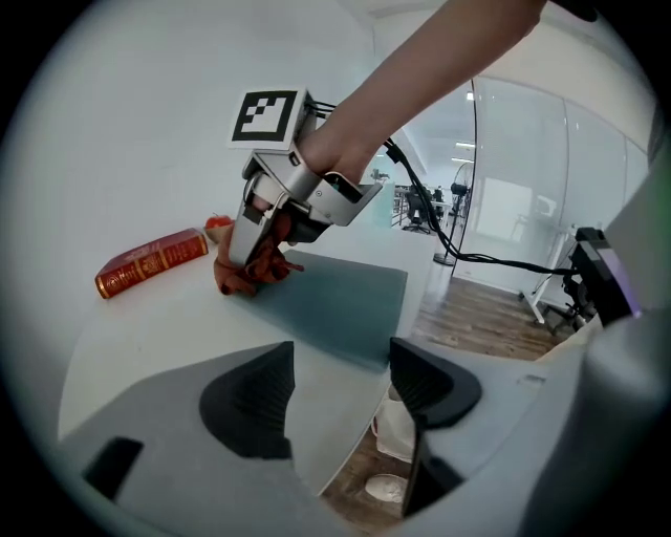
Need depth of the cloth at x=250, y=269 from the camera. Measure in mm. 166 mm.
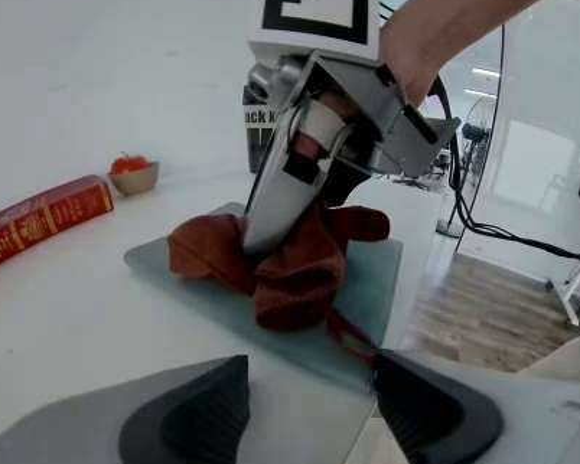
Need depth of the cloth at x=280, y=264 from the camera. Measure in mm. 126 mm.
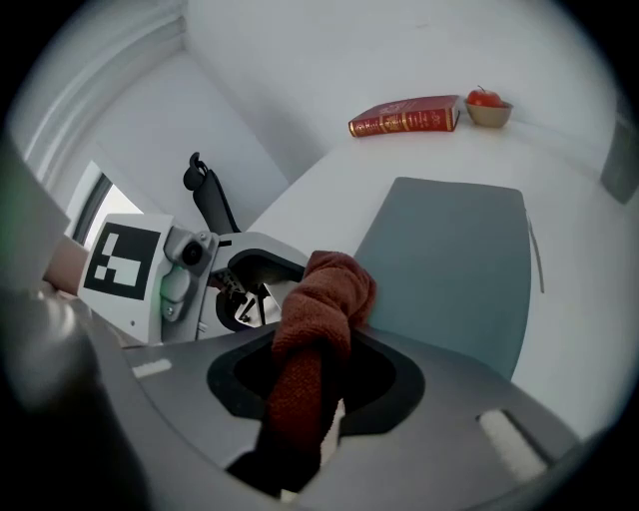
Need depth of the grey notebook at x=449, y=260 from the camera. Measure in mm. 100 mm.
